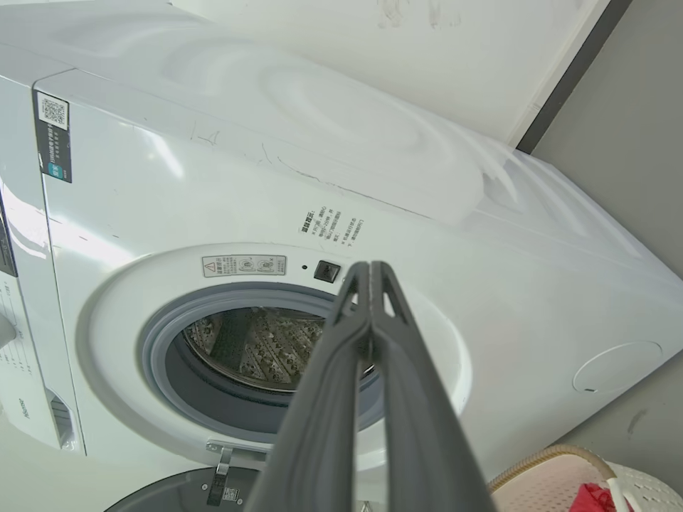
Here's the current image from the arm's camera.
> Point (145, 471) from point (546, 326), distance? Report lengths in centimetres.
~73.2 centimeters
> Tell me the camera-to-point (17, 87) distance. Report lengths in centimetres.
~24.6 centimeters
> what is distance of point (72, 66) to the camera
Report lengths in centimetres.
~28.5 centimeters
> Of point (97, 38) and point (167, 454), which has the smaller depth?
Point (97, 38)
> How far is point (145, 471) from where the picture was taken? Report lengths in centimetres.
~66.1 centimeters
